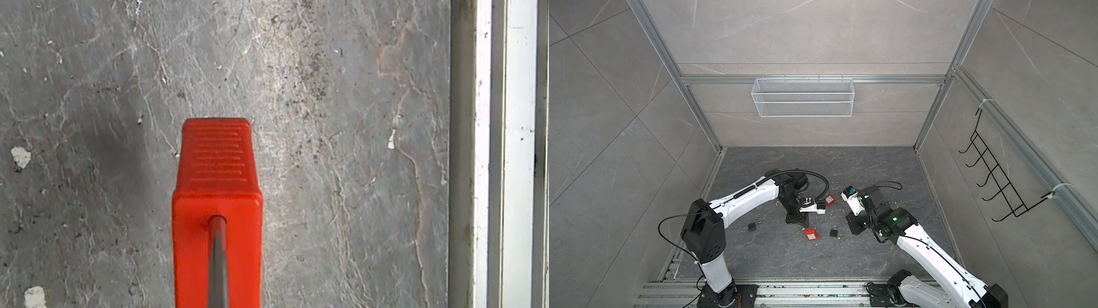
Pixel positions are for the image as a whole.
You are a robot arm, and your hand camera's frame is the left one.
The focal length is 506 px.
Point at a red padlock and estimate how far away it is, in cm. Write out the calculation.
Position in the image: (216, 204)
Edge pixels: (171, 229), (262, 229)
Size in the image = 262 - 171 = 91 px
Physical size ≈ 2.0 cm
Depth = focal length × physical size / size in the image = 506 × 2.0 / 91 = 11.1 cm
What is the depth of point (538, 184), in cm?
26.9
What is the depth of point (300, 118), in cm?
22.1
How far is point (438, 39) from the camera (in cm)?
24.2
